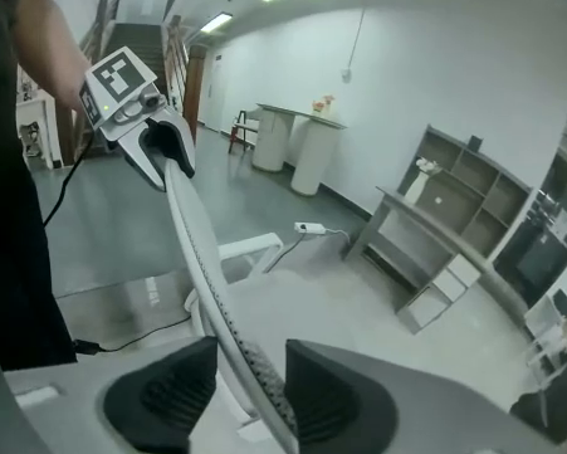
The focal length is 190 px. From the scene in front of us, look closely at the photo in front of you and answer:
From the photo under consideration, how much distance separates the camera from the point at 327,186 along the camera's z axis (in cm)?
231.3

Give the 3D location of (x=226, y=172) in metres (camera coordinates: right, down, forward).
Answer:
(-0.615, -0.613, 2.021)

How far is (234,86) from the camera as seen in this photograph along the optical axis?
3467 millimetres

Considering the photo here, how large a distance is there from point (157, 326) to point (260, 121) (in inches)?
94.19

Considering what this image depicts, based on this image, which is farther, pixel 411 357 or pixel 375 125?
pixel 375 125

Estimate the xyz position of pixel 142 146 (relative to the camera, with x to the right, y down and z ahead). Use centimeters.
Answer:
(-19.5, -12.1, 21.7)

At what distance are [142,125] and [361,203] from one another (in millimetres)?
2096

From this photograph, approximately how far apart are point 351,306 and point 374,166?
1369 millimetres

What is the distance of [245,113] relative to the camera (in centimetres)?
269.2

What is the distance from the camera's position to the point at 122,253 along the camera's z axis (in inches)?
29.76

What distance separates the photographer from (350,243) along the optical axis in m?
1.763

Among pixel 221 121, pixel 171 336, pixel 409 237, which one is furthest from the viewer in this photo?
pixel 221 121

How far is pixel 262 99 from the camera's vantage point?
2.929 metres

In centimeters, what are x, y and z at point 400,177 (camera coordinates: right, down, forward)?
(110.9, -47.1, 169.6)

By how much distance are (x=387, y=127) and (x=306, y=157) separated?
2.828 ft

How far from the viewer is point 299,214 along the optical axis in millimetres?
1648

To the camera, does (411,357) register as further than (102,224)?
Yes

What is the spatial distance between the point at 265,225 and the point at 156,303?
861 millimetres

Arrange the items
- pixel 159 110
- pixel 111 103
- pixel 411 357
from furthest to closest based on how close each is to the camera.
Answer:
1. pixel 411 357
2. pixel 159 110
3. pixel 111 103

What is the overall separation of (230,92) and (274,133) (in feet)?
8.153

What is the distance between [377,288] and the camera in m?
1.612

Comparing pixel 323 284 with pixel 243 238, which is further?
pixel 323 284

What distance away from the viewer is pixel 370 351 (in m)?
1.055
